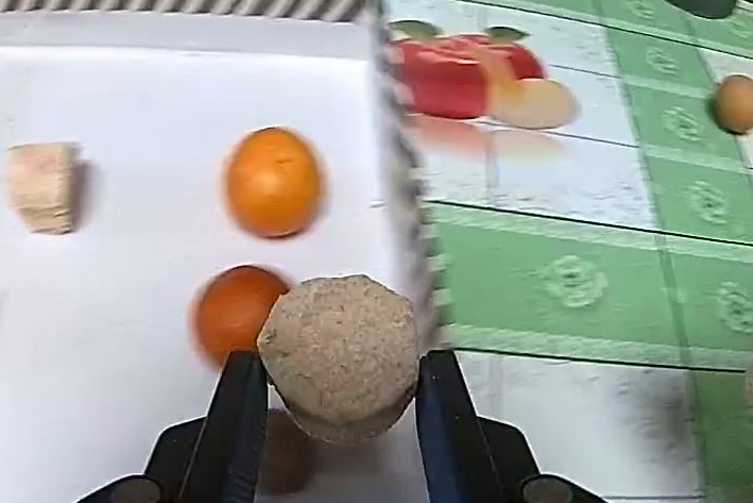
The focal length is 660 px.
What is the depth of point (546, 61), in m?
0.30
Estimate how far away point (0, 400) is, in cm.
16.4
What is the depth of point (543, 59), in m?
0.30
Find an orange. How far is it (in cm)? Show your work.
Location: (273, 178)
Edge pixels: (272, 128), (272, 237)
Size in pixels = 237 − 128 = 109 px
Physical size ≈ 3.4 cm
Depth = focal length × physical size ÷ size in pixels = 660 × 3.4 ÷ 109 = 20.6 cm
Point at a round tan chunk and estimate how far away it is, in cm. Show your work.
Location: (338, 346)
Edge pixels: (331, 278), (347, 443)
Size in pixels = √((347 − 331)² + (443 − 278)²) = 166 px
Physical size ≈ 3.1 cm
Depth = focal length × physical size ÷ size in pixels = 660 × 3.1 ÷ 166 = 12.3 cm
